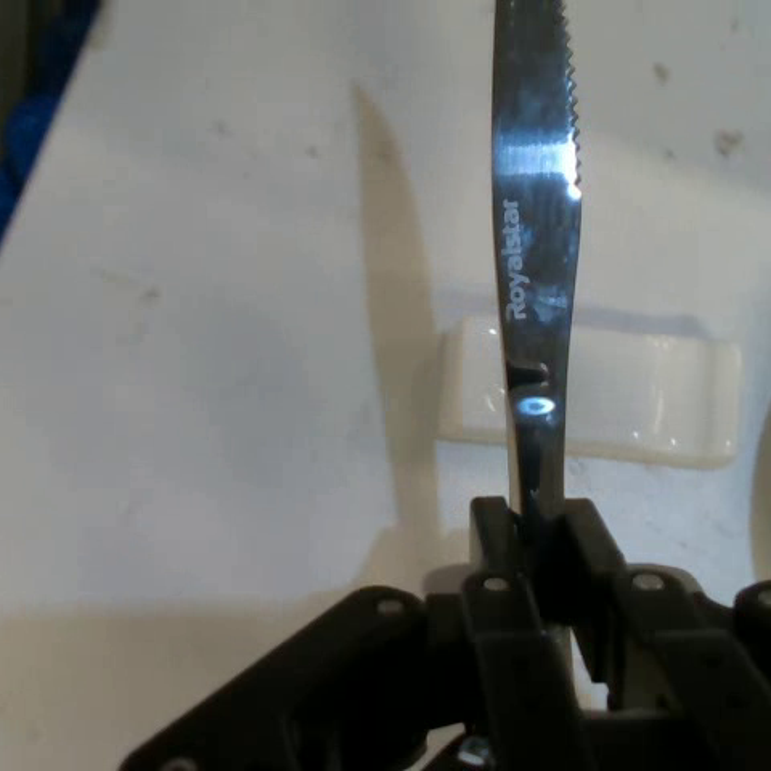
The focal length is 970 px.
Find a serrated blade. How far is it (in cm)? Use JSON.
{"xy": [537, 196], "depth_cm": 16.3}
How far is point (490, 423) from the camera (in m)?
0.250
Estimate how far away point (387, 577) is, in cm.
25.7
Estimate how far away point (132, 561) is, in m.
0.260
